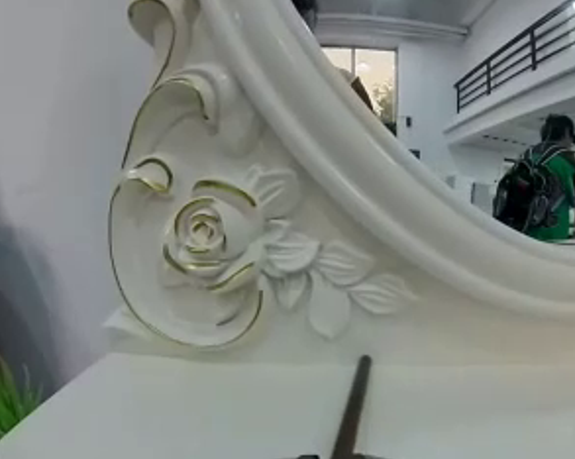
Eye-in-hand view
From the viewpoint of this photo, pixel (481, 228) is 154 millimeters away.
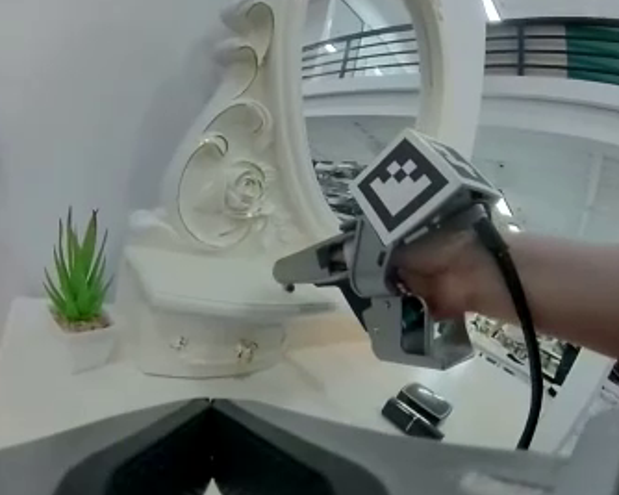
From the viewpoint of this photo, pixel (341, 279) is 249 millimeters away.
